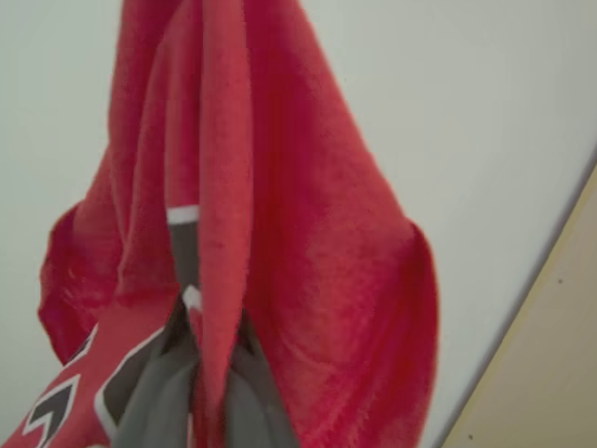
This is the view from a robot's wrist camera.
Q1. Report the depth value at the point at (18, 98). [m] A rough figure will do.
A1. approximately 0.36 m

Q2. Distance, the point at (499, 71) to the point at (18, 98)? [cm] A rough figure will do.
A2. approximately 68 cm

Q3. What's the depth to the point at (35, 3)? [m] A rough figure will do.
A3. approximately 0.35 m

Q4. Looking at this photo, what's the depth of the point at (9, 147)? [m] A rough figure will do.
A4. approximately 0.36 m

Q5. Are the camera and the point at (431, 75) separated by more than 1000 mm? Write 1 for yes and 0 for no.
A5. 0

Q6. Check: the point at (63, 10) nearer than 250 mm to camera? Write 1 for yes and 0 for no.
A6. 0

